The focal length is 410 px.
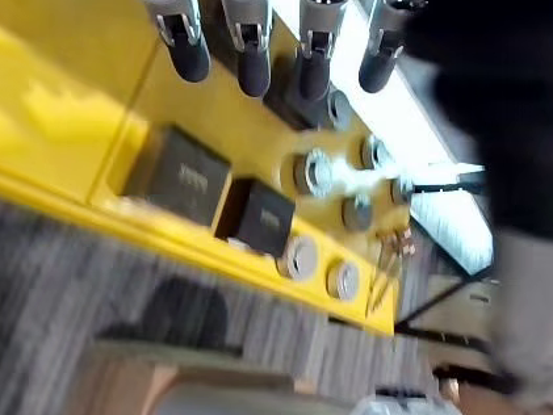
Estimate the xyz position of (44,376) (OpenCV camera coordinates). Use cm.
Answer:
(-35.3, 25.7, 64.2)

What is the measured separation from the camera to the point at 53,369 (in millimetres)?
651

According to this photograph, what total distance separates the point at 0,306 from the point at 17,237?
0.10m

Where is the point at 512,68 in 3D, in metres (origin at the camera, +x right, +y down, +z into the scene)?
(0.046, -0.027, 0.078)

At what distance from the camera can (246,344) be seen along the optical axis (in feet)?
3.14

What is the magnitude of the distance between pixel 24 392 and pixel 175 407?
0.26m

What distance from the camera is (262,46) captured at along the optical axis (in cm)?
15.2

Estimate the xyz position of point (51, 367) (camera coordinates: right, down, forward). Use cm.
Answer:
(-34.5, 24.6, 64.9)

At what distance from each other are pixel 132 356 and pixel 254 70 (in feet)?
1.78

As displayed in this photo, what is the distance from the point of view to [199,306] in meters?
0.86

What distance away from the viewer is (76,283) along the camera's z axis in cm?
67.7

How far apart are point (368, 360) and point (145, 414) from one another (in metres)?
0.93

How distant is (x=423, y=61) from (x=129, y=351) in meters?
0.65

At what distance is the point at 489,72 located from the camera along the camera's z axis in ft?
0.28

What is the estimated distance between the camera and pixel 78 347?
677 mm

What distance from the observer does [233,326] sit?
36.54 inches

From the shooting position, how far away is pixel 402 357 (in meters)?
1.50

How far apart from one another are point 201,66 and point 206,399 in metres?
0.44
